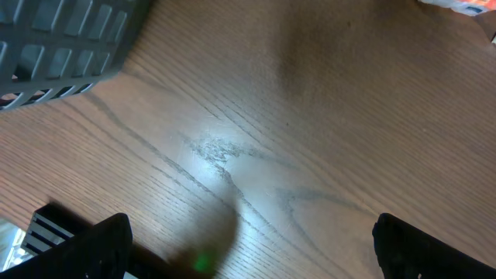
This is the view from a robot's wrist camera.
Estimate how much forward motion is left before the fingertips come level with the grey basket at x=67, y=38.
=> Looks like 100 millimeters.
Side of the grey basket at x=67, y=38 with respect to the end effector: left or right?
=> The grey basket at x=67, y=38? left.
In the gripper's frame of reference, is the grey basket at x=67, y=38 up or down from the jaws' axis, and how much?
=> It's 61 millimeters up in the gripper's frame.
